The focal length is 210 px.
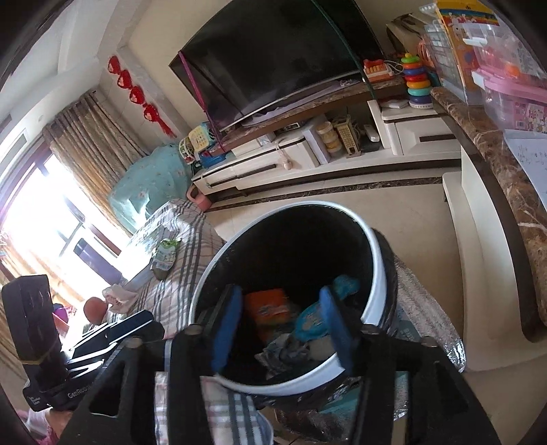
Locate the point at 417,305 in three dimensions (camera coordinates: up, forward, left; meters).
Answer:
(-0.144, 0.346, -0.287)

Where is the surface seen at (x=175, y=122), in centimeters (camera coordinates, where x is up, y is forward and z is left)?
(105.8, 160.9, 96.3)

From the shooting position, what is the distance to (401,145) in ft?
2.538

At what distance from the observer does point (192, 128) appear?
67.84 inches

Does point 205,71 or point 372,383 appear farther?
point 205,71

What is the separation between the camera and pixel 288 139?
1060mm

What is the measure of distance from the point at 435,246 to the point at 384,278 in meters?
0.642

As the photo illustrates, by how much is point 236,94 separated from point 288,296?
52.12 inches

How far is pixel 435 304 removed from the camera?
32.3cm

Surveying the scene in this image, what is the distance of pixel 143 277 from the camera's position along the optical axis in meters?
0.400

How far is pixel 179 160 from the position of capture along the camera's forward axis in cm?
166.3

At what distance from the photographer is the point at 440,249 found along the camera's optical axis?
553mm

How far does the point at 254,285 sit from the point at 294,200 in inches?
39.04

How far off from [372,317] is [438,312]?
0.339m

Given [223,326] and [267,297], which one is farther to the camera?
[267,297]

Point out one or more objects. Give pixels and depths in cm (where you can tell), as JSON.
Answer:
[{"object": "bin", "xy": [376, 267], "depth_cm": 13.3}, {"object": "marble counter", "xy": [496, 171]}, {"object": "orange wrapper", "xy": [270, 308], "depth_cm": 26.4}]

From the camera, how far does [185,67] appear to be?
3.120 ft

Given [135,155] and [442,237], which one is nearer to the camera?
[442,237]
